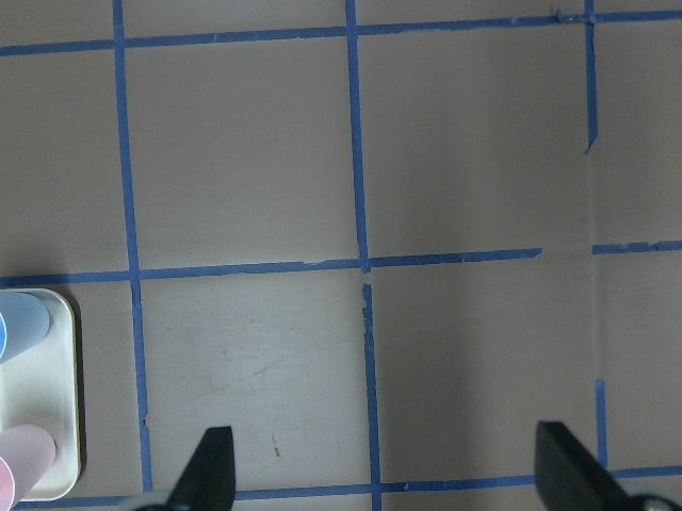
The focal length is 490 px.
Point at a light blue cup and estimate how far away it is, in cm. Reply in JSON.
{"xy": [25, 316], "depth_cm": 46.8}
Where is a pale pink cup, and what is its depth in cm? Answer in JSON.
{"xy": [27, 446], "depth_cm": 47.4}
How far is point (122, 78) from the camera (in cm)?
51.0
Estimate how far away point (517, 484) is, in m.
0.523
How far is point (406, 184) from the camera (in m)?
0.513
